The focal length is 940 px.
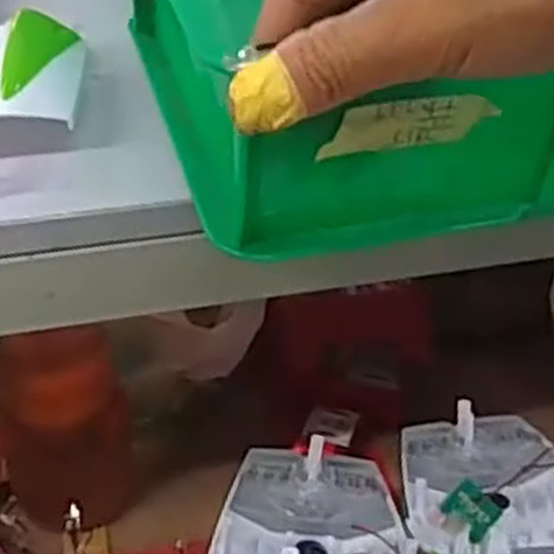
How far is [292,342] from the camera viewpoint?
2.041 ft

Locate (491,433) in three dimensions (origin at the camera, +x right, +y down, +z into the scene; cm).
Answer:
(11.4, 8.3, 50.5)

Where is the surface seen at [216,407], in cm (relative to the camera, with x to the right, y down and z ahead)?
(-4.0, 8.5, 61.6)

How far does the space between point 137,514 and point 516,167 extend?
0.346 m

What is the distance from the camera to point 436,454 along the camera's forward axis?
1.618 ft

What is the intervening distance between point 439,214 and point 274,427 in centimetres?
31.2

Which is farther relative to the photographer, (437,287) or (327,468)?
(437,287)

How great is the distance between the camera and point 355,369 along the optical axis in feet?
2.065

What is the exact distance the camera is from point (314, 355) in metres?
0.623

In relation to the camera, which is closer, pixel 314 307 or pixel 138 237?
pixel 138 237

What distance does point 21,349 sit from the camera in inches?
19.19

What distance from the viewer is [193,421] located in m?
0.609

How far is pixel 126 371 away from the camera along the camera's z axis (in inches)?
22.70

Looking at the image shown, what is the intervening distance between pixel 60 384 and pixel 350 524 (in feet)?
0.550

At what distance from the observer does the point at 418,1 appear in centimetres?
22.0

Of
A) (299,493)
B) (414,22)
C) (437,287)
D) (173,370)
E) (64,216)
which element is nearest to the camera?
(414,22)

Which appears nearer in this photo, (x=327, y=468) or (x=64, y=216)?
(x=64, y=216)

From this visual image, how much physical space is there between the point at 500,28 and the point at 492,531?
0.289 m

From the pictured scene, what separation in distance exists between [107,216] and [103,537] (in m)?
0.273

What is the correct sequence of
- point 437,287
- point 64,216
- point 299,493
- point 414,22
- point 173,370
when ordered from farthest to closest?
point 437,287
point 173,370
point 299,493
point 64,216
point 414,22

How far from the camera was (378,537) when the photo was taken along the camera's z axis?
44.8cm

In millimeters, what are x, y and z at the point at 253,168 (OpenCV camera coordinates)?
(-7, -34, 293)

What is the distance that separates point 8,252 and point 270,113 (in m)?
0.147
